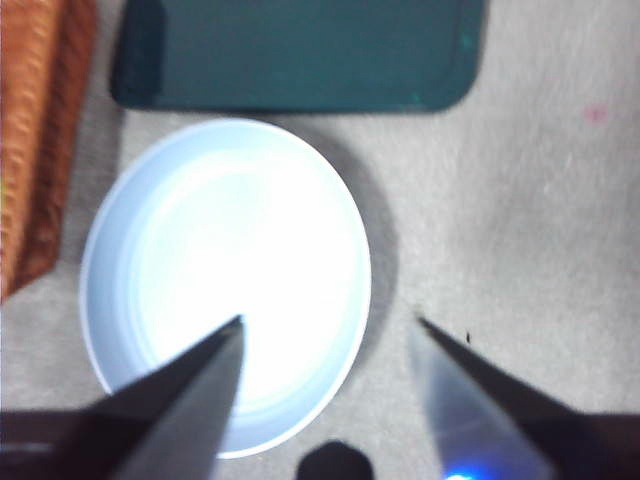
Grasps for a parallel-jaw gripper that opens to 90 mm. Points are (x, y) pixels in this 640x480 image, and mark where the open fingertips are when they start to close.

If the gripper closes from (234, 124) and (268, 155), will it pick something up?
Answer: No

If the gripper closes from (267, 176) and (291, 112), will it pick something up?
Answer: Yes

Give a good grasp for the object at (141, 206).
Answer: [[248, 166], [254, 114]]

